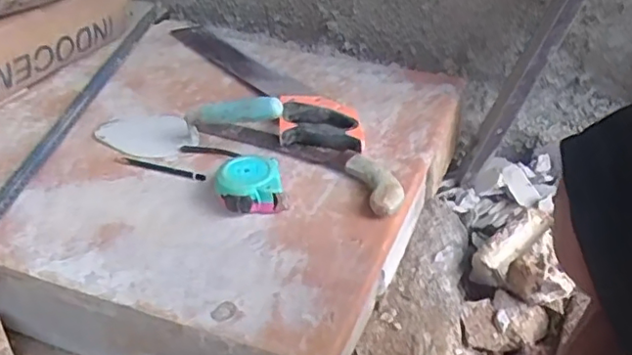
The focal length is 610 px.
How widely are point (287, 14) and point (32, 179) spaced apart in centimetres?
59.7

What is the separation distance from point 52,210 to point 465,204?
57.9 centimetres

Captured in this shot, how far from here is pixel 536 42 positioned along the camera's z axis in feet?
2.752

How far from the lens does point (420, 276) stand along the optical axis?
2.620 ft

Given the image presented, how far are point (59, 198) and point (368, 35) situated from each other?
0.613 metres

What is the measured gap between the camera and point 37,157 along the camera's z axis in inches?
31.45

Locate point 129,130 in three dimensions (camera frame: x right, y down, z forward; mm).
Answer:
(-253, -65, 855)

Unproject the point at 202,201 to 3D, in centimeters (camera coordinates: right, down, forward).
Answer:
(-13.3, 2.8, 73.2)

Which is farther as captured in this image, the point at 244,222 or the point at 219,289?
the point at 244,222

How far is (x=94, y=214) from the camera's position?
722mm

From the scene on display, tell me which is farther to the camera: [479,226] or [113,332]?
[479,226]

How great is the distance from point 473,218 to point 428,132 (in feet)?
0.557

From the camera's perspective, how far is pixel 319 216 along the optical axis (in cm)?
71.1

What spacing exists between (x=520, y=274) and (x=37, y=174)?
615mm

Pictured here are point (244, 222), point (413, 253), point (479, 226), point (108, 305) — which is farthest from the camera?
point (479, 226)

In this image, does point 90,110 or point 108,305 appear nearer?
point 108,305

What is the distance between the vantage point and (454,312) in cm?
76.0

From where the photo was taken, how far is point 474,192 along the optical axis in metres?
0.960

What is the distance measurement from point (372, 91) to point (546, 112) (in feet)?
1.041

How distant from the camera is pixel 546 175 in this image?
0.963 meters

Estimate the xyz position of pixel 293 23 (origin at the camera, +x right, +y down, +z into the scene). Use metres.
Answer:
(-0.044, -0.303, 1.191)

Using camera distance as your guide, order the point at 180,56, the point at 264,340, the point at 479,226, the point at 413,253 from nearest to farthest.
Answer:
the point at 264,340 < the point at 413,253 < the point at 479,226 < the point at 180,56

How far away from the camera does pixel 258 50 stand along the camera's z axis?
1074mm
